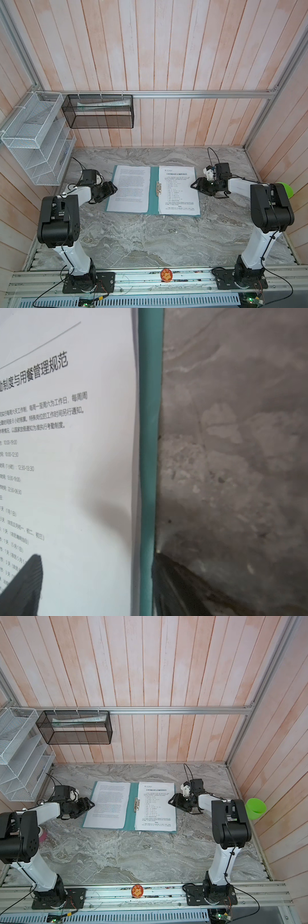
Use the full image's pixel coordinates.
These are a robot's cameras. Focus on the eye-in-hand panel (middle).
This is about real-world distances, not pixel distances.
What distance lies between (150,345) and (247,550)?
3.61 inches

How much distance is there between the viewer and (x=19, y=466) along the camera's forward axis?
13.3cm

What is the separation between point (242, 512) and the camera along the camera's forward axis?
88 mm

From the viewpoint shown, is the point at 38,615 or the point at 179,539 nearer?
the point at 179,539

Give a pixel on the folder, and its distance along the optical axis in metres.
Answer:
(150, 406), 0.096 metres

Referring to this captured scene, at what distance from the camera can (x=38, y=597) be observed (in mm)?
74

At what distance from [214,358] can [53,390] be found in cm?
9.3

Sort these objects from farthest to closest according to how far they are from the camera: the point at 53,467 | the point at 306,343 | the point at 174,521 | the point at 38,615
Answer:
the point at 38,615 > the point at 53,467 > the point at 174,521 > the point at 306,343

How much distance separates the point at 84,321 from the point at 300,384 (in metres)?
0.101

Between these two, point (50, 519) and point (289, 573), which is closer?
point (289, 573)

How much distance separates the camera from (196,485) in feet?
0.305

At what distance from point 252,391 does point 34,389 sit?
128mm

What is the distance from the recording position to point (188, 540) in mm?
96

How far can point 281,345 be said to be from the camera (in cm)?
7.9

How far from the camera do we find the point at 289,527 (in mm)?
84

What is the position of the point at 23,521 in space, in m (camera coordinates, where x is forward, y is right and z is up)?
(0.136, -0.106, -0.047)

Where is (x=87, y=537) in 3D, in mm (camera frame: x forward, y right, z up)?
(114, -41, -45)

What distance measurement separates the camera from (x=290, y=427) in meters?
0.081
